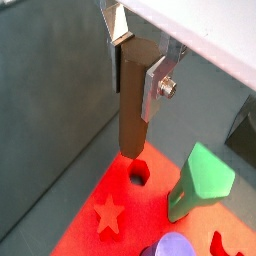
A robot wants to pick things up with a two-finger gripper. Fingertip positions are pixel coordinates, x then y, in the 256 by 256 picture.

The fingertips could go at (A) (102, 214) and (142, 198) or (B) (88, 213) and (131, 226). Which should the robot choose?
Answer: B

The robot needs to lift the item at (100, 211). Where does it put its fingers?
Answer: [[89, 230], [131, 210]]

